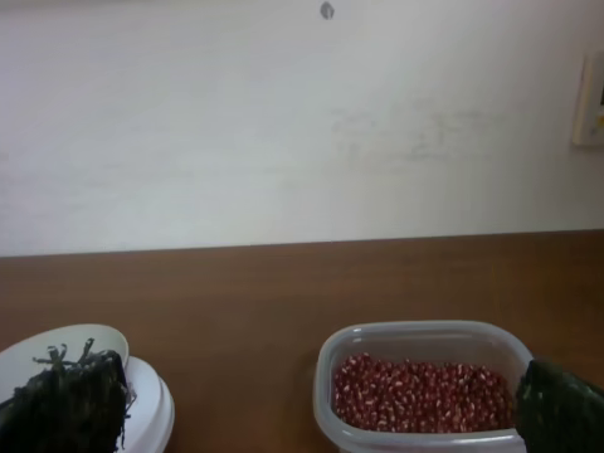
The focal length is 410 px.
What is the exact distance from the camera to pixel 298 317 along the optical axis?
0.491 metres

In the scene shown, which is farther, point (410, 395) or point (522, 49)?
point (522, 49)

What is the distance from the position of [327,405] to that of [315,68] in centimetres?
44.4

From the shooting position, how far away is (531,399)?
87mm

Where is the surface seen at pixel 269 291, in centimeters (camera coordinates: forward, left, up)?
(55.0, 4.2, -8.7)

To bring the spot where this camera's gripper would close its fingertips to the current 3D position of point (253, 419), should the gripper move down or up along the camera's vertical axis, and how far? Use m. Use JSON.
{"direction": "down", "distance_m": 0.135}

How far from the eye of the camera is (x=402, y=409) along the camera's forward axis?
30.0cm

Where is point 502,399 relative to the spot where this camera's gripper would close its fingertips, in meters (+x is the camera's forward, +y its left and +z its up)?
(0.205, -0.147, -0.097)

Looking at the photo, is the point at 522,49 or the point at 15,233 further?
the point at 15,233

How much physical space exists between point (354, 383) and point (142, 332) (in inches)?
11.36

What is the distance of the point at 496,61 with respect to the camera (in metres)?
0.533

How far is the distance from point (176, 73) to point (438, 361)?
1.645 feet

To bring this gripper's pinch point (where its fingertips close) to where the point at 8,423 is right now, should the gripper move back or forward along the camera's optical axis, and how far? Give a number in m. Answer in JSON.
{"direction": "back", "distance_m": 0.030}

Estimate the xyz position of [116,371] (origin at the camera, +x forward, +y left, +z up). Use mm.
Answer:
(93, 41, -32)

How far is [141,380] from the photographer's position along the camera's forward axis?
0.362m

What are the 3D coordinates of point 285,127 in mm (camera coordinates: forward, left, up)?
(599, 24, 144)

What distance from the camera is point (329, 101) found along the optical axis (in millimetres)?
578

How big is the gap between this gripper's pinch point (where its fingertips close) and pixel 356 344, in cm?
25.7

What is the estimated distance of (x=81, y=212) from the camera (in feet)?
2.244

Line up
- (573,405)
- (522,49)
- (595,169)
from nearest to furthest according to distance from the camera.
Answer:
(573,405), (522,49), (595,169)

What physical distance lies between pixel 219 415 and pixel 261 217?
0.344 meters

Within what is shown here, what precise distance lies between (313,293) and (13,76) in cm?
52.9

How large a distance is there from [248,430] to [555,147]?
1.816ft

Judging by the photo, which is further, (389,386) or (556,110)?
(556,110)

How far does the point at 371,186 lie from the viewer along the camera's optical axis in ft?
2.046

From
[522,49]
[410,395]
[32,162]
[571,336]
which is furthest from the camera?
[32,162]

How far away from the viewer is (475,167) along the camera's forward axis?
1.957 ft
